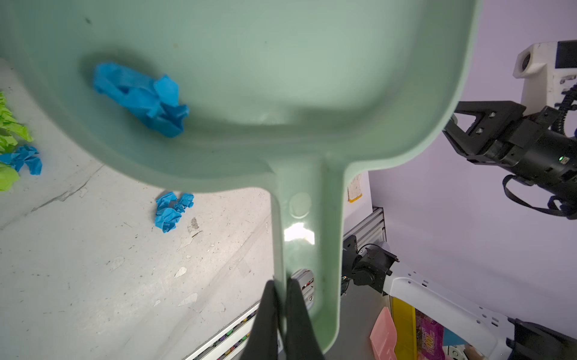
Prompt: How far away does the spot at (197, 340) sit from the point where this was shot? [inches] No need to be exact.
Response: 13

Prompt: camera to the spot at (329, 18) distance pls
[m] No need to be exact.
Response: 0.08

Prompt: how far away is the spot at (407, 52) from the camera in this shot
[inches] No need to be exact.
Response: 4

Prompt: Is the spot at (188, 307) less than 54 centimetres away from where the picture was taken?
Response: Yep

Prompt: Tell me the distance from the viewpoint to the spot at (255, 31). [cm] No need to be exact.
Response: 8

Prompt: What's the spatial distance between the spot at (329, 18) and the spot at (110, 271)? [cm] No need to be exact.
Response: 35

